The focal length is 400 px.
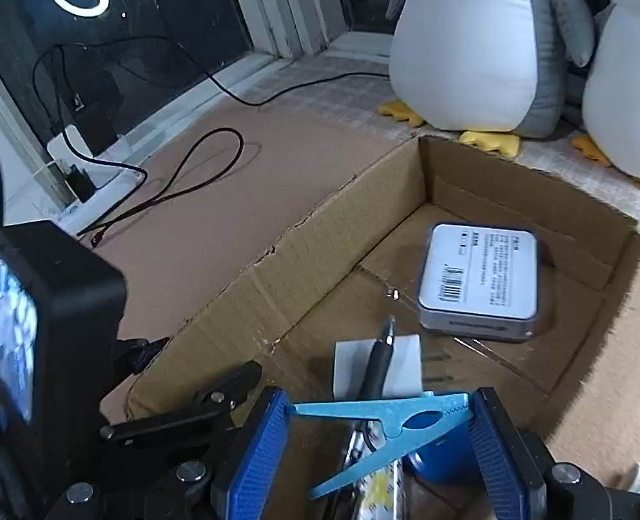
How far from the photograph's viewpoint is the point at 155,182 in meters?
0.454

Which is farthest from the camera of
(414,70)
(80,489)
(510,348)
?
(414,70)

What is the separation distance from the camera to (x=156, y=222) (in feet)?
1.306

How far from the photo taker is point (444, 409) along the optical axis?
107 mm

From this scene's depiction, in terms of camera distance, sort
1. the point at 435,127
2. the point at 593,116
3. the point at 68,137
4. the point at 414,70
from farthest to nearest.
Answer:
the point at 68,137
the point at 435,127
the point at 414,70
the point at 593,116

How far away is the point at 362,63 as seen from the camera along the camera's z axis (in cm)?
51.8

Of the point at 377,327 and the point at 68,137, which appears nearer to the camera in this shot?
the point at 377,327

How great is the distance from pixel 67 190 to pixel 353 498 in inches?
19.45

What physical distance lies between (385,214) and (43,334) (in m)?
0.229

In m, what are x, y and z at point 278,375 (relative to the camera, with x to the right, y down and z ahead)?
(-0.027, 0.071, 0.242)

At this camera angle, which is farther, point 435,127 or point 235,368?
point 435,127

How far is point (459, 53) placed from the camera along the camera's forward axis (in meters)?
0.291

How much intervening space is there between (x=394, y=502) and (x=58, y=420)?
150 millimetres

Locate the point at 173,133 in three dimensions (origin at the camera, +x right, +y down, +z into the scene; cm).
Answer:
(-21.4, -18.2, 52.6)

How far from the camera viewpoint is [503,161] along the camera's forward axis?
0.226m

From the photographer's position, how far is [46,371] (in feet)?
0.305

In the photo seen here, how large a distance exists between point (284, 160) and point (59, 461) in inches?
13.63

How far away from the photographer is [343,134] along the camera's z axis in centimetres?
40.1

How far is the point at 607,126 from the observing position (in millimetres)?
253

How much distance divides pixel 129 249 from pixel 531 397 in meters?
0.382

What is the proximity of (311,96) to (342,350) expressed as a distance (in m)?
0.376

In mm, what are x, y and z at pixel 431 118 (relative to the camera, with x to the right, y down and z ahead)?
(103, -138, 357)
